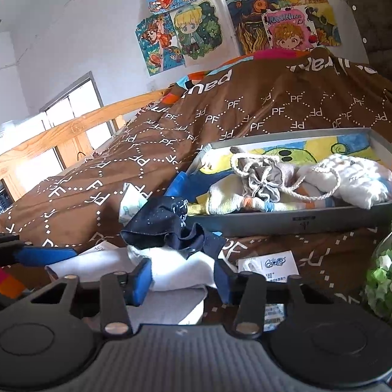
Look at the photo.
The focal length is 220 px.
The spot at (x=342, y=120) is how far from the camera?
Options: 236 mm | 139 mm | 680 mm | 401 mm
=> 401 mm
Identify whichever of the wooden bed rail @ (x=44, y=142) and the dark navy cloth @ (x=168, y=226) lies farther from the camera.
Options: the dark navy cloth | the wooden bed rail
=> the wooden bed rail
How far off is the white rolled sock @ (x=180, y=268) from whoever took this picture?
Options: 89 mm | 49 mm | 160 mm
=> 160 mm
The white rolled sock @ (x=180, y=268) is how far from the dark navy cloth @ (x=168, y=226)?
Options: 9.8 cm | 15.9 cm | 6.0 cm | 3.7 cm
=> 3.7 cm
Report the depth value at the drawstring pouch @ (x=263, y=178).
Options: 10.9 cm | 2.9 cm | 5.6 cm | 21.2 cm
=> 21.2 cm
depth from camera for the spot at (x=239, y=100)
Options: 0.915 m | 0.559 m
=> 0.559 m
